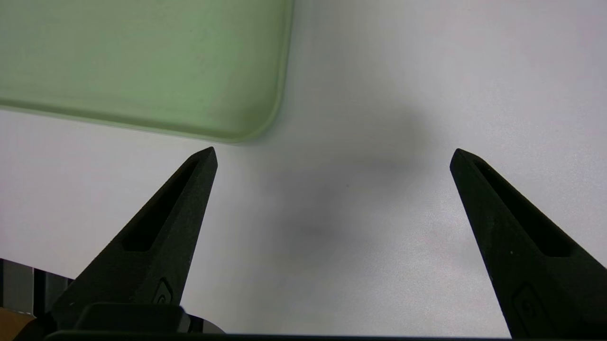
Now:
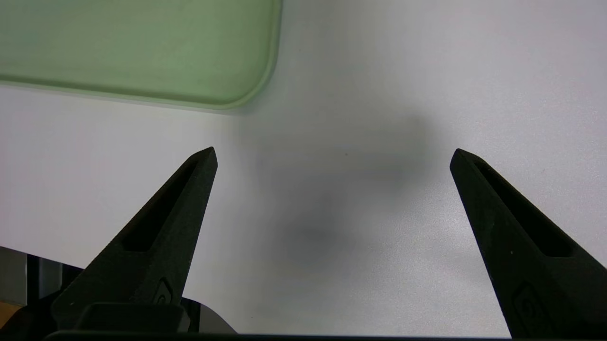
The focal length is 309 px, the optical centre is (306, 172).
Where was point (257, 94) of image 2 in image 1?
[264, 128]
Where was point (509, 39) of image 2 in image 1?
[498, 85]
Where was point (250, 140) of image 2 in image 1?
[256, 170]
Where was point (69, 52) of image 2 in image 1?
[86, 82]
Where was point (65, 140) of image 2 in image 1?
[79, 163]
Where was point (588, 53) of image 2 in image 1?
[568, 101]
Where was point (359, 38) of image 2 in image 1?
[360, 79]
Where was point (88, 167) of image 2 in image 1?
[101, 190]
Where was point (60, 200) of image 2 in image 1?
[73, 220]
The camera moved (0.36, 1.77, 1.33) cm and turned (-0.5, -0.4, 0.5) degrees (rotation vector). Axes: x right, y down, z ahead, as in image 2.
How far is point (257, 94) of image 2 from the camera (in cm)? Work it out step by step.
Match in image 1: (264, 128)
Lens distortion: small
Without the rotation = (264, 128) rotated by (0.5, 0.4, -0.5) degrees = (266, 126)
Disparity in y = 126 - 94 = 32 px
Pixels from centre = 126 - 172 = -46 px
Depth = (focal length × move down - pixels from centre × move ahead) / disparity = (309 × 1.77 - (-46) × 1.33) / 32 = (546.93 - (-61.18)) / 32 = 608.11 / 32 = 19.0 cm
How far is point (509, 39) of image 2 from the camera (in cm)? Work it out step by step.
Match in image 1: (498, 85)
Lens distortion: small
Without the rotation = (498, 85) rotated by (0.5, 0.4, -0.5) degrees = (501, 80)
Disparity in y = 80 - 39 = 41 px
Pixels from centre = 80 - 172 = -92 px
Depth = (focal length × move down - pixels from centre × move ahead) / disparity = (309 × 1.77 - (-92) × 1.33) / 41 = (546.93 - (-122.36)) / 41 = 669.29 / 41 = 16.3 cm
